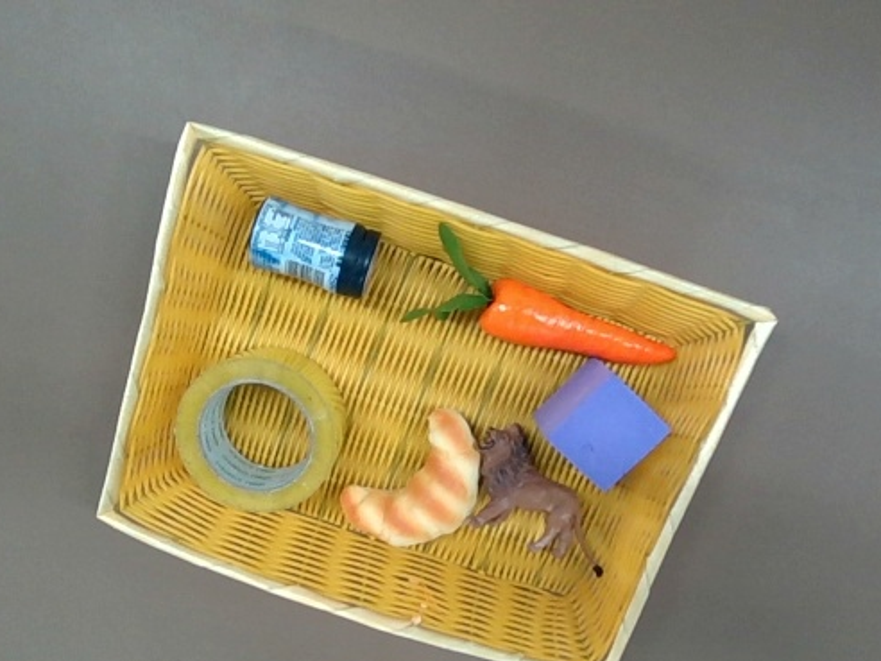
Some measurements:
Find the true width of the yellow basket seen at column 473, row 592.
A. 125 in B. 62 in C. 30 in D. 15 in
D.
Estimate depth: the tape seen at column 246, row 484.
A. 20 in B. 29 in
A.
